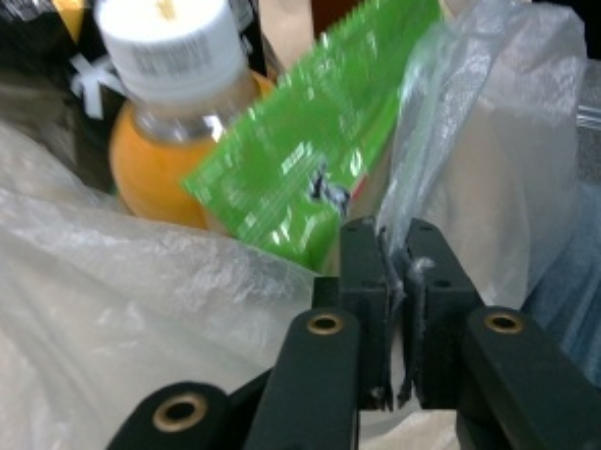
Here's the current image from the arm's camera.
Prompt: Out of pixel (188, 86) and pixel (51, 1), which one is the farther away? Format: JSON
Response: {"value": "pixel (51, 1)"}

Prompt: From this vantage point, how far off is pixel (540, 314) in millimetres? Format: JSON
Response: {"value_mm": 287}

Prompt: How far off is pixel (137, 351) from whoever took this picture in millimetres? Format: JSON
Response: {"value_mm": 201}

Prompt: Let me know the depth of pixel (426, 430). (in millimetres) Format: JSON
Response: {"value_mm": 194}

